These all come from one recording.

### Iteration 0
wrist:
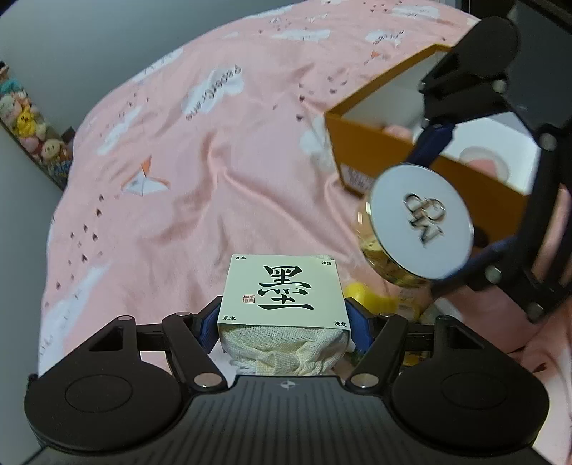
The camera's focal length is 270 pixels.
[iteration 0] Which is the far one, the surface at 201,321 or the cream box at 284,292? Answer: the cream box at 284,292

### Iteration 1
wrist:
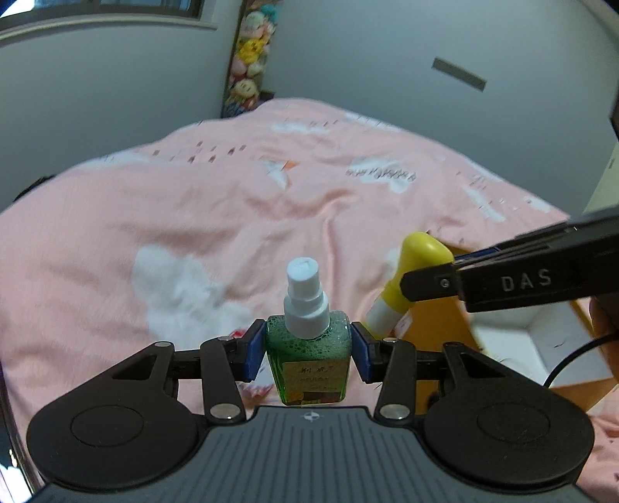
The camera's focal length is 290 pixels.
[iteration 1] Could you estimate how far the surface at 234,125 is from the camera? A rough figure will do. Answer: 68 centimeters
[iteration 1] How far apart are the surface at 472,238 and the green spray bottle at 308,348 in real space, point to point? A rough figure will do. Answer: 56 centimeters
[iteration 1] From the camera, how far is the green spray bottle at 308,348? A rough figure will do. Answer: 13 centimeters
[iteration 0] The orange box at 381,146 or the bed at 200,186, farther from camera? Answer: the bed
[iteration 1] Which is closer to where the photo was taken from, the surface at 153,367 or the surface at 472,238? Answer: the surface at 153,367
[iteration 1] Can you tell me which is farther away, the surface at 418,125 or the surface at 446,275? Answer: the surface at 418,125
